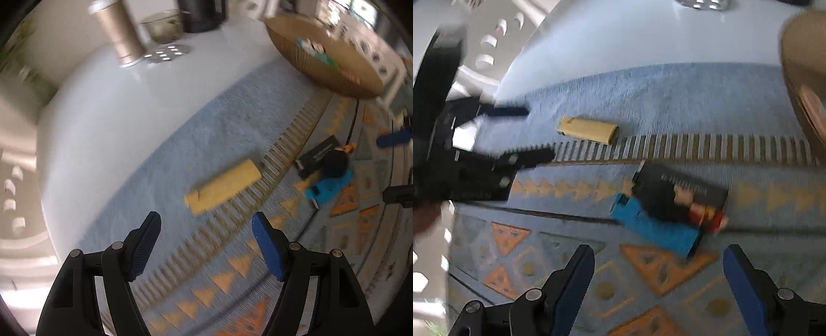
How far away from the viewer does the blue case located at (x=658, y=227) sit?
175 millimeters.

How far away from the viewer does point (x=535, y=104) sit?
326 millimeters.

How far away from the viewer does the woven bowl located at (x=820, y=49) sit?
149 millimeters.

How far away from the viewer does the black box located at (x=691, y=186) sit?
175 millimeters.

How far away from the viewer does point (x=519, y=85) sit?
382 millimeters.

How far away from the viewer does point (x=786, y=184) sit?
154 millimeters.

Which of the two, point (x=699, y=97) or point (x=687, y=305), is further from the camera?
Point (x=699, y=97).

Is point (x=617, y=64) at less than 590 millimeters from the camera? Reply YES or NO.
YES.

